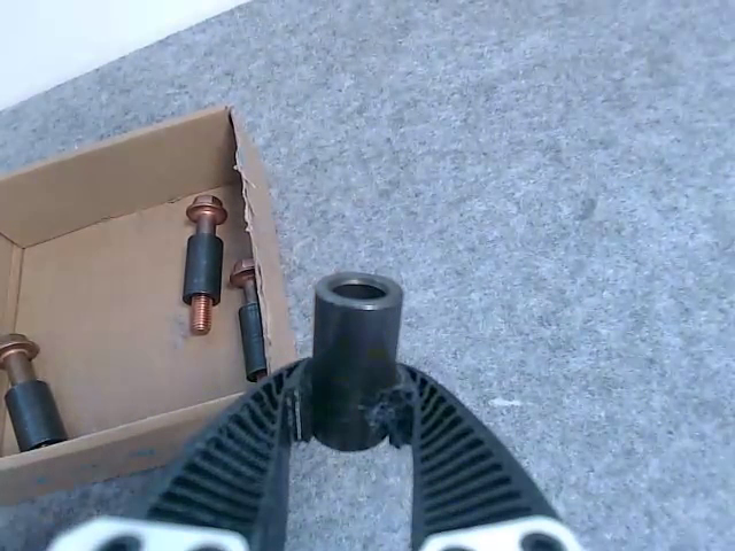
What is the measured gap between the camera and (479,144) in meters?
0.282

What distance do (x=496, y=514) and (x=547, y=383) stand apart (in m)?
0.149

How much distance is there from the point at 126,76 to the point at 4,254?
15.2 cm

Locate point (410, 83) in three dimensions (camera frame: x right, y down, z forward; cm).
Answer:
(1.8, -11.6, 31.1)

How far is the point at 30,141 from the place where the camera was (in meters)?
0.352

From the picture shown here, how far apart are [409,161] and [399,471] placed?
161 mm

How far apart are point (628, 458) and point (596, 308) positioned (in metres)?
0.064

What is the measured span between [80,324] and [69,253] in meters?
0.049

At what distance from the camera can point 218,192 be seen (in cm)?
29.8

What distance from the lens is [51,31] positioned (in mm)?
349

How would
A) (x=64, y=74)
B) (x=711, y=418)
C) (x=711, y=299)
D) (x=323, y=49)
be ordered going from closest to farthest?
(x=711, y=418), (x=711, y=299), (x=323, y=49), (x=64, y=74)

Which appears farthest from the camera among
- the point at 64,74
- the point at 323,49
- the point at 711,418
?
the point at 64,74

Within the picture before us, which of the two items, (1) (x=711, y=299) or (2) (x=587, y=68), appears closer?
(1) (x=711, y=299)

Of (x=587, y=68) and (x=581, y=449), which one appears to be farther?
(x=587, y=68)

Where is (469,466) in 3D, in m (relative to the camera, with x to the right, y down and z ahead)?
(0.015, 0.033, 0.091)

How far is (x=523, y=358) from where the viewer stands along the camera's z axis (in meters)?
0.227

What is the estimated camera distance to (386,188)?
281 millimetres

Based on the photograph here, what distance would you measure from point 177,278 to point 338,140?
0.389 ft

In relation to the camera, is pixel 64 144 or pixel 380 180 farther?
pixel 64 144

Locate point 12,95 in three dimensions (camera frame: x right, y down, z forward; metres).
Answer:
(-0.264, -0.129, 0.370)

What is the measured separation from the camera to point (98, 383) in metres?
0.256

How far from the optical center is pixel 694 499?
193 millimetres

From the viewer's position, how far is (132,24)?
0.366 meters
